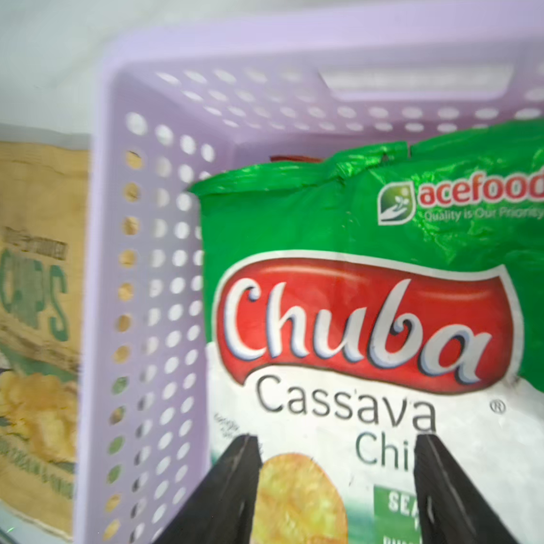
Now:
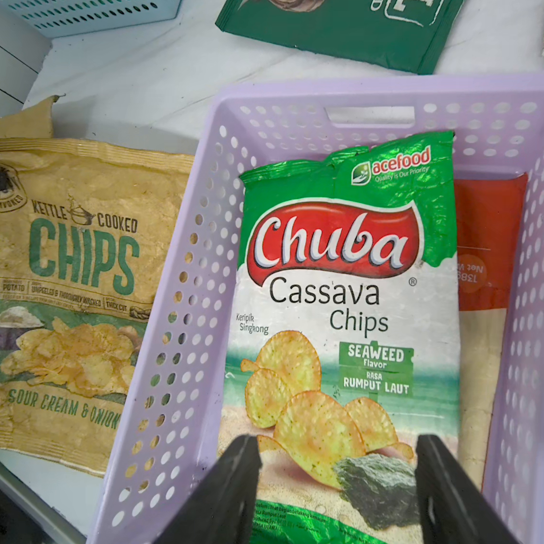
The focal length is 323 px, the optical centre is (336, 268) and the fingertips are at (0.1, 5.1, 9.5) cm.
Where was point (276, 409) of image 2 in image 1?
out of view
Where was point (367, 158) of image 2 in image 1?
[406, 174]
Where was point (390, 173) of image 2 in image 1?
[456, 207]
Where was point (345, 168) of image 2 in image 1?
[366, 189]
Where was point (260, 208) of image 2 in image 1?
[225, 253]
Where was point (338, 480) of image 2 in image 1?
out of view
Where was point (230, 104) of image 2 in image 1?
[137, 72]
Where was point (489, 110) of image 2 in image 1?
out of view
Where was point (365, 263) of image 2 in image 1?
[411, 372]
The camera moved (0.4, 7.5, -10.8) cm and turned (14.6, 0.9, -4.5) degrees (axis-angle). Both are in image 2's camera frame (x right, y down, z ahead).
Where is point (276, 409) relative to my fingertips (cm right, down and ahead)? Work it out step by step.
Match in image 1: out of view, so can't triangulate
Depth by eye ≈ 23.7 cm
Right of the camera ≈ -4.4 cm
Down from the camera ≈ 9.7 cm
Offset = (right, down, depth) - fingertips = (-4.4, 9.7, 23.7) - (0.1, 5.1, 9.5) = (-4.5, 4.6, 14.2) cm
Between the fingers? no
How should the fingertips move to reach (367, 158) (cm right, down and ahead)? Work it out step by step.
Match in image 1: (406, 174)
Lens distortion: small
With the camera's turn undone = (406, 174) rotated by (-14.6, -0.9, 4.5) degrees = (402, 264)
Shift in y = 264 - 158 = 106 px
Pixels from centre = 264 - 268 = -4 px
Depth = (focal length * move down - pixels from centre * move ahead) / shift = (323 * 7.5 - (-4) * (-10.8)) / 106 = (2422.5 - 43.2) / 106 = 2379.3 / 106 = 22.4 cm
Right of the camera ≈ 2.1 cm
Down from the camera ≈ -7.1 cm
Offset = (right, down, depth) - fingertips = (2.1, -7.1, 22.4) - (0.1, 5.1, 9.5) = (2.0, -12.2, 12.9) cm
Between the fingers? no
